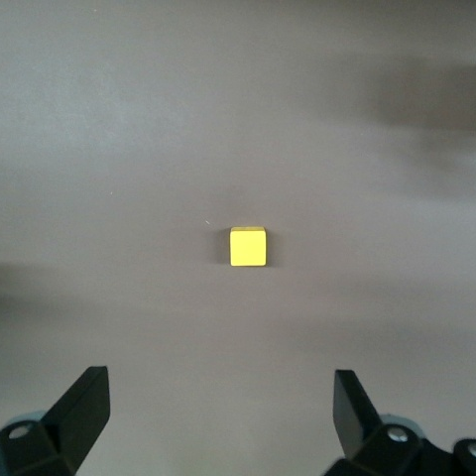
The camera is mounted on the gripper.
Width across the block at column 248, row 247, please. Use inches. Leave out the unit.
2.1
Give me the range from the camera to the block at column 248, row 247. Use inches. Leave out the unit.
21.2
